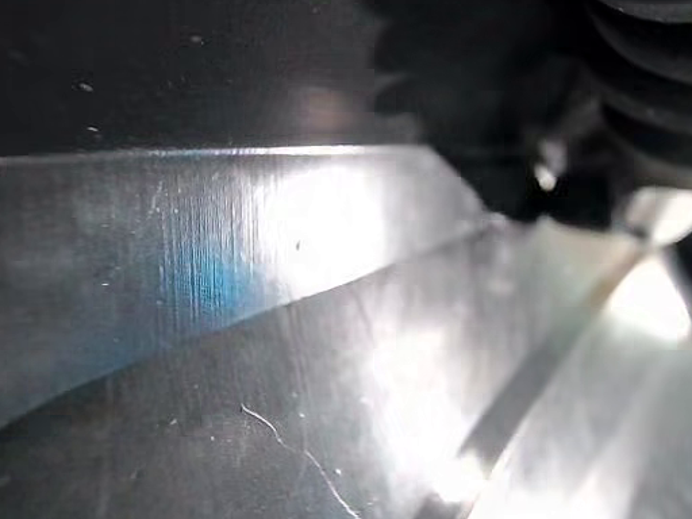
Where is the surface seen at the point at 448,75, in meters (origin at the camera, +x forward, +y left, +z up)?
(0.065, -0.017, 0.030)

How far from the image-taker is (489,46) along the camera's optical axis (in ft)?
0.197

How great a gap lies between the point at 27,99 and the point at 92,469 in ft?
0.137

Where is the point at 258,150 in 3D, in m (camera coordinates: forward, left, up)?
(0.067, 0.014, 0.017)

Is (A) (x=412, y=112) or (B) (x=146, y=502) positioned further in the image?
(A) (x=412, y=112)

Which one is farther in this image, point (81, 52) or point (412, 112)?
point (412, 112)

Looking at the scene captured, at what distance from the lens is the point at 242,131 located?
63mm

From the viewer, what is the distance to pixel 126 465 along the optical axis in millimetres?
52

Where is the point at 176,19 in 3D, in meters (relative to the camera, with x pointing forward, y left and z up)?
(0.048, 0.019, 0.027)

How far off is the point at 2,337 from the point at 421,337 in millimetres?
65

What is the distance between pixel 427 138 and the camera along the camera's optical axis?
8.2 centimetres

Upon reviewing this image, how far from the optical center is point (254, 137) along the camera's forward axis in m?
0.065

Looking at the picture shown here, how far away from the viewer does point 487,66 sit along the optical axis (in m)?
0.064

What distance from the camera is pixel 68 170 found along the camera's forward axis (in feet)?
0.174

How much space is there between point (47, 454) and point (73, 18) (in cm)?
4.7

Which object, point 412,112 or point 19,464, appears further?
point 412,112

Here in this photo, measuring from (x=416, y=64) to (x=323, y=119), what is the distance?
0.017 metres

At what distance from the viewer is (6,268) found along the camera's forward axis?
49mm

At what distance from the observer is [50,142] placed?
51 millimetres
